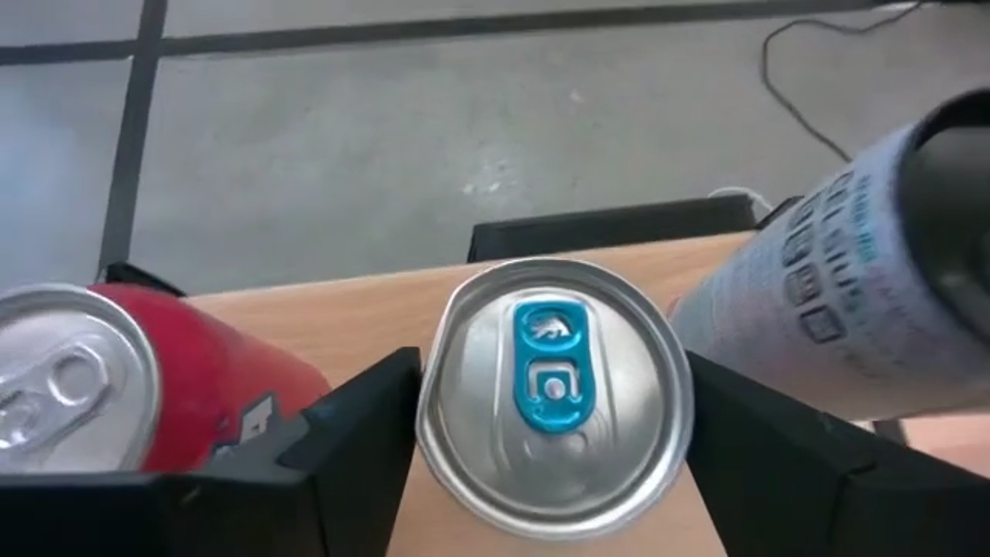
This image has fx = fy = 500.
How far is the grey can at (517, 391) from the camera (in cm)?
9.1
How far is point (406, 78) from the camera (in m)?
1.501
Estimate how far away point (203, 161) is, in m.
1.382
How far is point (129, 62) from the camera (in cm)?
149.4
